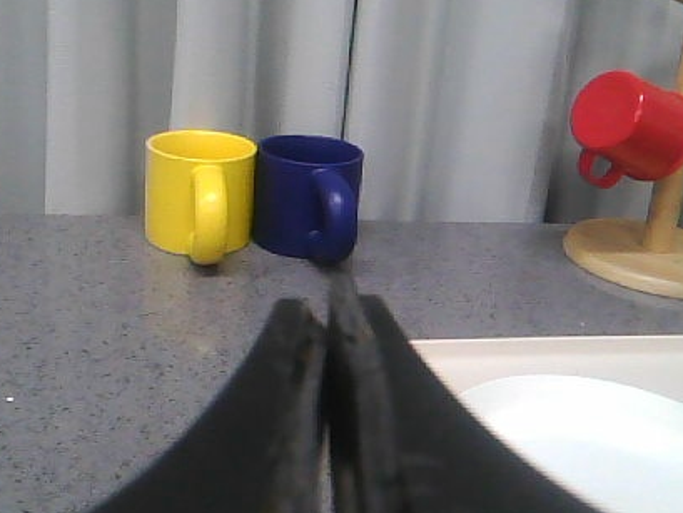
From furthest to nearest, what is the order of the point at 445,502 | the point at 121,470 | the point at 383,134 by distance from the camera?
the point at 383,134
the point at 121,470
the point at 445,502

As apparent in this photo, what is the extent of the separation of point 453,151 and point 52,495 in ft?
1.564

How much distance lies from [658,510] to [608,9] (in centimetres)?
47.3

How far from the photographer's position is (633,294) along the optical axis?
65.5cm

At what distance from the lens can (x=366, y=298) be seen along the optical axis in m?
0.118

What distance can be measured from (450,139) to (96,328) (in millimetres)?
368

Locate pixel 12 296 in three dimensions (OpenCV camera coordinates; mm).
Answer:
(-222, 27, 558)

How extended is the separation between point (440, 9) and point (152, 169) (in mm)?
280

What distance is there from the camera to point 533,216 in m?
0.782

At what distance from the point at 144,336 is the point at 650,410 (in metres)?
0.301

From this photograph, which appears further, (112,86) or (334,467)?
(112,86)

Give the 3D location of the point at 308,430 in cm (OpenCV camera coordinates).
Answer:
(-0.4, 1.8, 9.0)

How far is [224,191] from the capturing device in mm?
606

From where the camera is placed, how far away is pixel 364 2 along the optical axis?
2.195 ft

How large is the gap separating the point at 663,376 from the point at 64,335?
1.247ft

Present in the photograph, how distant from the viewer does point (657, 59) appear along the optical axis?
744 millimetres

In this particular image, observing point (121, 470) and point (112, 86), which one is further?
point (112, 86)

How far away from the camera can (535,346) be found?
0.546 meters

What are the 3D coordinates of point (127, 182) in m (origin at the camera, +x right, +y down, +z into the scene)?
(-0.190, -0.065, 0.722)

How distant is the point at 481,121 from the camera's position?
29.02 inches

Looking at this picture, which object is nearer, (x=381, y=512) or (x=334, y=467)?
(x=381, y=512)

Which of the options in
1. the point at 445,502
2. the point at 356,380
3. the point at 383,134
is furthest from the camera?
the point at 383,134

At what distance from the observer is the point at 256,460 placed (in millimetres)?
75
